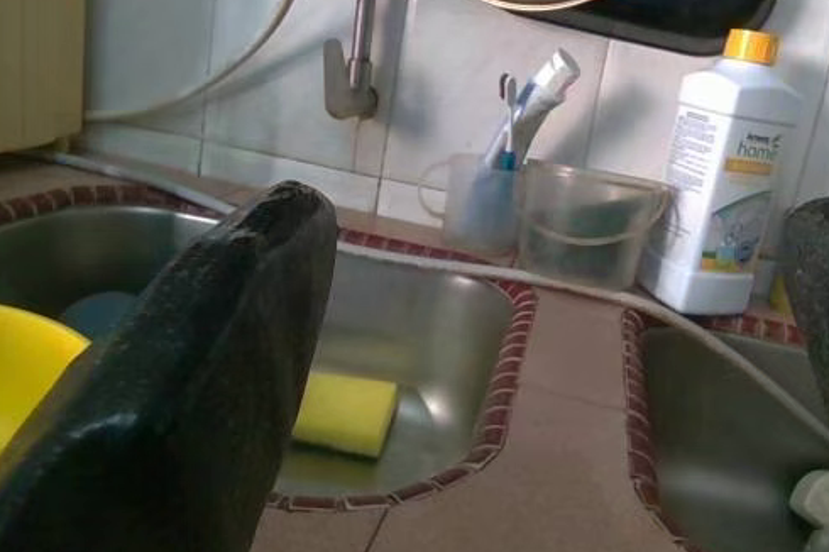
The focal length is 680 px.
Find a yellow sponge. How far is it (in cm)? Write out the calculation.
Location: (347, 412)
Edges: (337, 449), (353, 378)
Size in the image = √((353 - 337)² + (449 - 378)²) = 73 px
Physical size ≈ 6.2 cm
Depth = focal length × physical size / size in the image = 680 × 6.2 / 73 = 57.8 cm
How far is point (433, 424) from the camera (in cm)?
58.7
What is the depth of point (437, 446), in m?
0.567
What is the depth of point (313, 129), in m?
0.681
